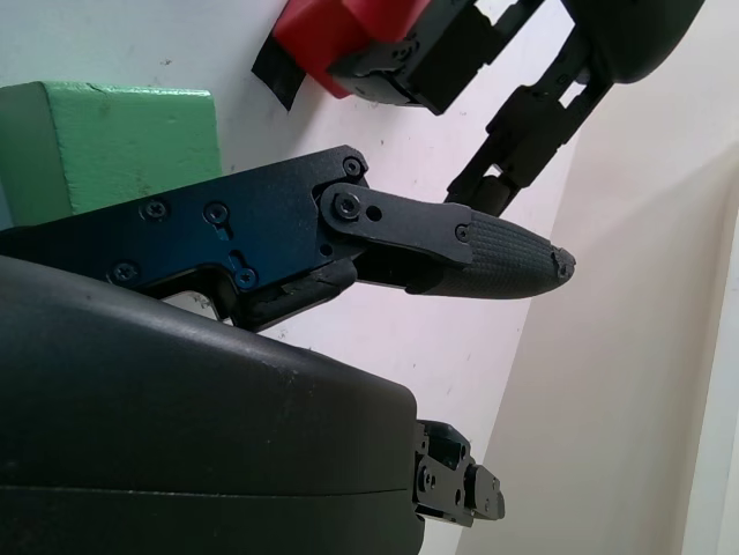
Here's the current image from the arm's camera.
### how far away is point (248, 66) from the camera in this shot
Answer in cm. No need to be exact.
21

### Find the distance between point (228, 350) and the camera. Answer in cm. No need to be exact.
6

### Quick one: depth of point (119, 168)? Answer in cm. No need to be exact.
12

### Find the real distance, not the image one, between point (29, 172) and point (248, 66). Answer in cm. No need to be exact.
12

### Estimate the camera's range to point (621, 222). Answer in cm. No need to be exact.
90

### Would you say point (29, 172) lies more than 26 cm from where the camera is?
no

